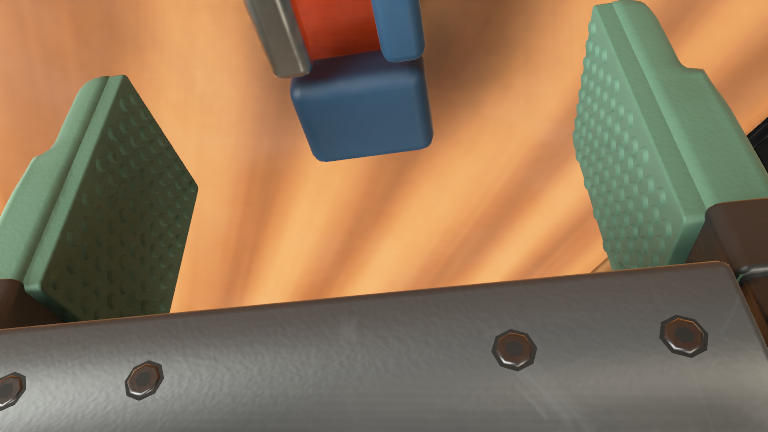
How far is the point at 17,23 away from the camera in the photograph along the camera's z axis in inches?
5.79

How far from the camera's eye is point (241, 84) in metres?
0.17

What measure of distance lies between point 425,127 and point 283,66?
4.0cm

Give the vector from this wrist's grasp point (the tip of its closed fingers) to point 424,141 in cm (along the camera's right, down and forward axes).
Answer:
(1.5, 0.4, 2.2)

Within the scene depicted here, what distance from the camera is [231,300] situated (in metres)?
0.27

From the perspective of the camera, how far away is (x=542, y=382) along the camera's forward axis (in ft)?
0.20

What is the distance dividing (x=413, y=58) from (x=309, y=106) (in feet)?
0.10

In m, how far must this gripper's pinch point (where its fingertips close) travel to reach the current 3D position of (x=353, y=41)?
0.02

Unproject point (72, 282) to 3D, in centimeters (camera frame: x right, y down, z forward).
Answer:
(-5.2, 1.1, 9.6)

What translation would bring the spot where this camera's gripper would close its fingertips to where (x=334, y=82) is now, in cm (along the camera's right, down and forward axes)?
(-0.8, -0.8, 0.8)

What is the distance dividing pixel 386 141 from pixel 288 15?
44 mm

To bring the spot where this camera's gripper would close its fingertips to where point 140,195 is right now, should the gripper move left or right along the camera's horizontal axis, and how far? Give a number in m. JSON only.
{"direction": "left", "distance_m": 0.047}

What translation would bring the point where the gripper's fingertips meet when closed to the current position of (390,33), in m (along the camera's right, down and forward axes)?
(0.006, -0.015, -0.007)

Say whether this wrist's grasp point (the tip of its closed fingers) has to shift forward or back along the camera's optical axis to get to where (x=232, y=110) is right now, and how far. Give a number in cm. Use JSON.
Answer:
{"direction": "forward", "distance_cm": 4.3}

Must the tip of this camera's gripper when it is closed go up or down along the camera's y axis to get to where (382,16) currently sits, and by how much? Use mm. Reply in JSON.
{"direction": "up", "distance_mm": 17}

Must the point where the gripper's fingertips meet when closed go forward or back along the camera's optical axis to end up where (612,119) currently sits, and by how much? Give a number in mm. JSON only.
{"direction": "back", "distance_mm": 25}

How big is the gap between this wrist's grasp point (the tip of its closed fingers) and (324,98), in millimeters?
14

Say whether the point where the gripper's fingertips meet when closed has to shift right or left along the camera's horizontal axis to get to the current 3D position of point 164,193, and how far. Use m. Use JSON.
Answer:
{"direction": "left", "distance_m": 0.045}

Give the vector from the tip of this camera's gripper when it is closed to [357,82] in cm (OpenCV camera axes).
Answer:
(-0.2, -0.8, 0.7)

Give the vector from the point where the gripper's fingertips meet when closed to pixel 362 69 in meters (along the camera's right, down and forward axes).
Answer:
(-0.001, -0.011, 0.008)
